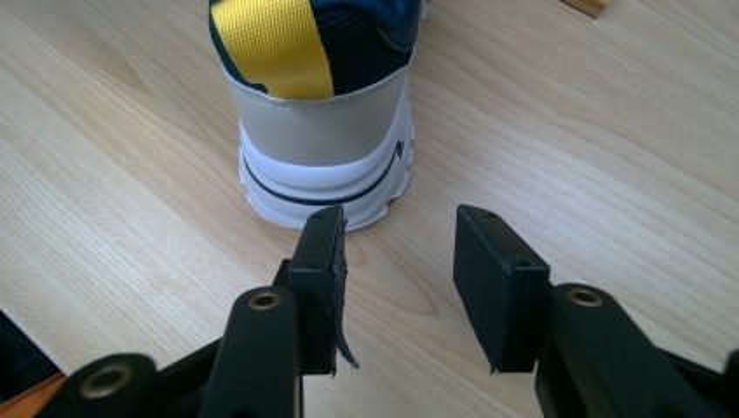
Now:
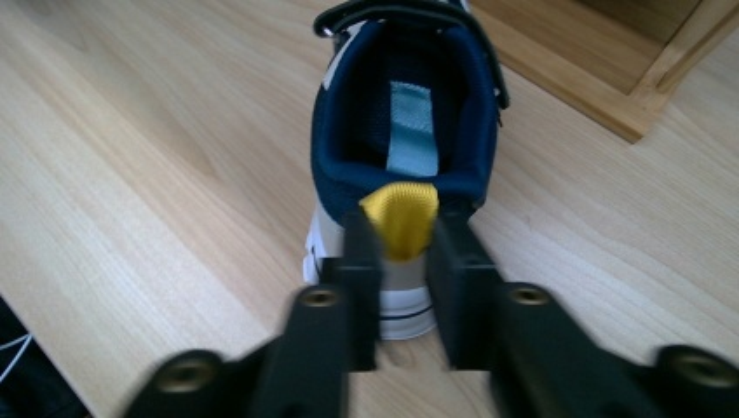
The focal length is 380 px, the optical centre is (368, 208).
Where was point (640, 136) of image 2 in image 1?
[602, 7]
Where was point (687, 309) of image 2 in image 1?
[651, 182]
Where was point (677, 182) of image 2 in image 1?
[643, 54]
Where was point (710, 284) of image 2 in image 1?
[675, 156]
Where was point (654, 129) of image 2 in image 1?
[619, 1]
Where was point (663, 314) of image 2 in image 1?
[626, 190]
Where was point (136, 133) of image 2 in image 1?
[51, 48]
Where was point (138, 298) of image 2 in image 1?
[67, 218]
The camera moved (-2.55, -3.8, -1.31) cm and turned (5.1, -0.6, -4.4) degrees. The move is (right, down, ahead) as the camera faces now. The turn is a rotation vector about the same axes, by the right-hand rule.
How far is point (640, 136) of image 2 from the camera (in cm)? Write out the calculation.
In image 1: (602, 7)
Lens distortion: small
Corrected for the turn = (602, 7) rotated by (-5.1, 0.6, 4.4) degrees = (611, 65)
Disparity in y = 65 - 136 = -71 px
Pixels from centre = 65 - 208 = -143 px
Depth = (focal length · move down - pixels from centre · move ahead) / disparity = (380 · (-3.8) - (-143) · (-1.31)) / (-71) = (-1444 - 187.33) / (-71) = -1631.33 / (-71) = 23.0 cm
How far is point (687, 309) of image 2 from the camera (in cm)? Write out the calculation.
In image 1: (651, 182)
Lens distortion: small
Corrected for the turn = (651, 182) rotated by (-5.1, 0.6, 4.4) degrees = (657, 238)
Disparity in y = 238 - 309 = -71 px
Pixels from centre = 238 - 208 = 30 px
Depth = (focal length · move down - pixels from centre · move ahead) / disparity = (380 · (-3.8) - 30 · (-1.31)) / (-71) = (-1444 - (-39.3)) / (-71) = -1404.7 / (-71) = 19.8 cm
